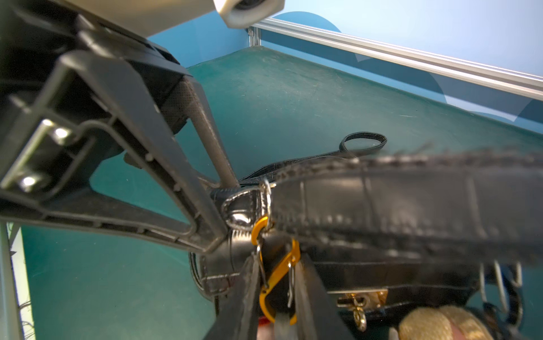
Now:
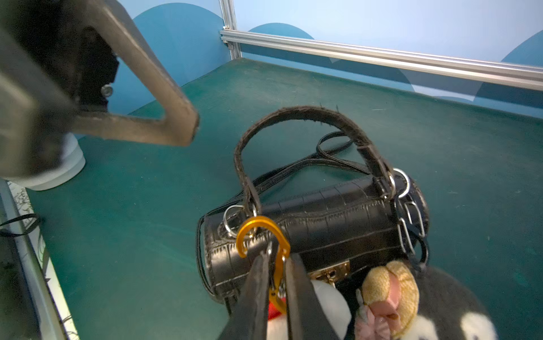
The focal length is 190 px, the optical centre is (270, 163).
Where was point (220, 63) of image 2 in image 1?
[238, 48]
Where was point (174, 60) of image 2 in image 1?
[190, 36]
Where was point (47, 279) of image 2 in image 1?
[13, 252]
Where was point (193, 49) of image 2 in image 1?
[211, 27]
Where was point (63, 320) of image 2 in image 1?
[20, 306]
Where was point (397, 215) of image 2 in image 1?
moved
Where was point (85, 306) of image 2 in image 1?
[50, 292]
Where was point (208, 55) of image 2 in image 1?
[226, 37]
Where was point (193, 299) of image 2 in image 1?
[180, 302]
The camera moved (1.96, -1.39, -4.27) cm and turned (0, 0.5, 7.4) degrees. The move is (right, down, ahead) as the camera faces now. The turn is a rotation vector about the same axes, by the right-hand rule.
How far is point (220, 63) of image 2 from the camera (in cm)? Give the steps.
Match in image 1: (238, 48)
Lens distortion: small, but non-square pixels can throw off triangulation
Estimated depth ≈ 77.6 cm
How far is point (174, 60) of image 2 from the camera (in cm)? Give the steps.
Match in image 1: (190, 36)
Lens distortion: small, but non-square pixels can throw off triangulation
Estimated depth ≈ 63.2 cm
